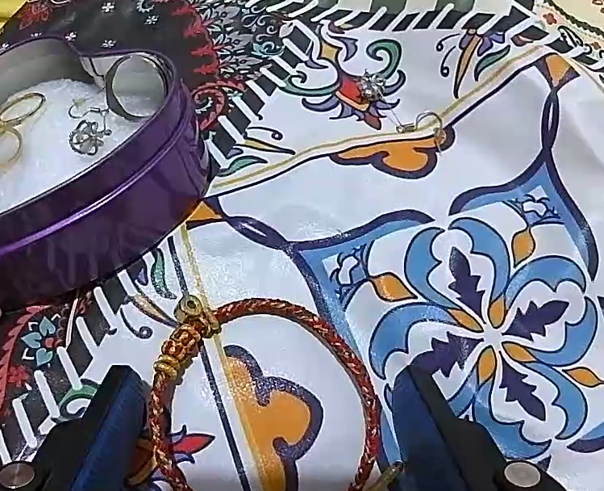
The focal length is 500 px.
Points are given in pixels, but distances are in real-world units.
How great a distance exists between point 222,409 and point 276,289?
1.36 inches

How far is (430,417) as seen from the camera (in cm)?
9.2

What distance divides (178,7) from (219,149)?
0.300 ft

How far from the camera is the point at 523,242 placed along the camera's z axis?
136 mm

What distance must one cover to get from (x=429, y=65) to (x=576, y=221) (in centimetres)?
7.5

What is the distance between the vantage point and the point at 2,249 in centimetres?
11.1

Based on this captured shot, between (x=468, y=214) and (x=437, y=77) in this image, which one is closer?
(x=468, y=214)

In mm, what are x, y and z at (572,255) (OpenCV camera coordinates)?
(80, 3, 131)

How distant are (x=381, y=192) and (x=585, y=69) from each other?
84mm

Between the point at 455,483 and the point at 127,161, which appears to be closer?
the point at 455,483

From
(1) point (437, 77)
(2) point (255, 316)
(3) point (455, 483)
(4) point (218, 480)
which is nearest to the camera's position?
(3) point (455, 483)

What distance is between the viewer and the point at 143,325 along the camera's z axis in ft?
0.422

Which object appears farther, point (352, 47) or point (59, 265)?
point (352, 47)

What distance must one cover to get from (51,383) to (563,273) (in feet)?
0.480

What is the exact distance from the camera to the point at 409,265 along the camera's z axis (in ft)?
0.435

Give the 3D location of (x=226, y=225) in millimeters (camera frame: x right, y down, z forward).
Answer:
(-22, -6, 143)

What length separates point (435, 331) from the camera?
4.81 inches

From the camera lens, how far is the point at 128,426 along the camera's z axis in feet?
0.331

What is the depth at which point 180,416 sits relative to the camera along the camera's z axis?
11.6 centimetres

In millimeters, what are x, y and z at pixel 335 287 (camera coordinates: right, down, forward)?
(9, 11, 131)

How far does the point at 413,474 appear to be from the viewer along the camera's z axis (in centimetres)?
9.7

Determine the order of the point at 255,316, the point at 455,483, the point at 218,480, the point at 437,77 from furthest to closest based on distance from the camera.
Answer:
1. the point at 437,77
2. the point at 255,316
3. the point at 218,480
4. the point at 455,483

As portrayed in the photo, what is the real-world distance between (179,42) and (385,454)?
0.571 feet
